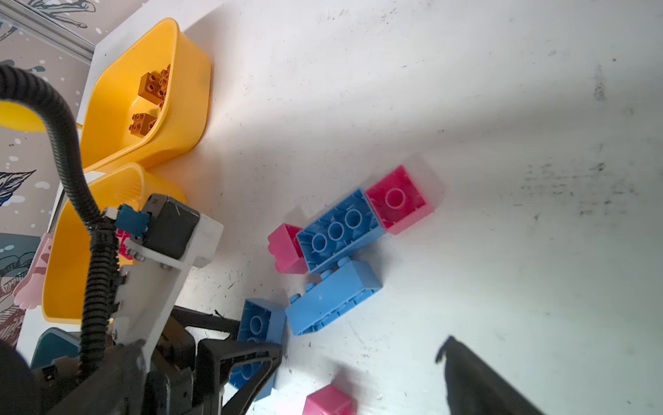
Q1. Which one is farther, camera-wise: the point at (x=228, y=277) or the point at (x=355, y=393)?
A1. That would be the point at (x=228, y=277).

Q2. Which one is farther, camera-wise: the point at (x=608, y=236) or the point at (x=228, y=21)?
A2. That would be the point at (x=228, y=21).

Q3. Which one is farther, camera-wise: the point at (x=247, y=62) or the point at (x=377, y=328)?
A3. That would be the point at (x=247, y=62).

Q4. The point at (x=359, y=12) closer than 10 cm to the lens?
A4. nope

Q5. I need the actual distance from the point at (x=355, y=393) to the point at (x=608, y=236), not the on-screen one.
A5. I get 17.1 cm.

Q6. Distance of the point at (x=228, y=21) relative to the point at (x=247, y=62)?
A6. Around 9.4 cm, point to point.

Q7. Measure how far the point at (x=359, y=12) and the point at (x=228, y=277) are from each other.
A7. Close to 27.3 cm.

